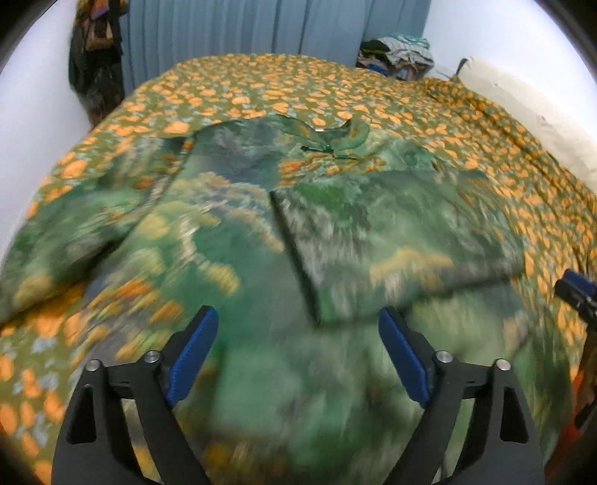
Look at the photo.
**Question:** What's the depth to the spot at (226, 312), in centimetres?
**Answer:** Roughly 14.3cm

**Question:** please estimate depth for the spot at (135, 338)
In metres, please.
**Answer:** Roughly 0.118m

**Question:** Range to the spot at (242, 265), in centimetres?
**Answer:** Roughly 16.7cm

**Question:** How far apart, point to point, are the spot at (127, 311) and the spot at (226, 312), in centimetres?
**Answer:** Roughly 7.6cm

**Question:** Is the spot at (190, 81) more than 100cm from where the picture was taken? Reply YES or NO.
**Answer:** NO

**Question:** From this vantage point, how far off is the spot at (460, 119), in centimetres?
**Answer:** Roughly 78.2cm

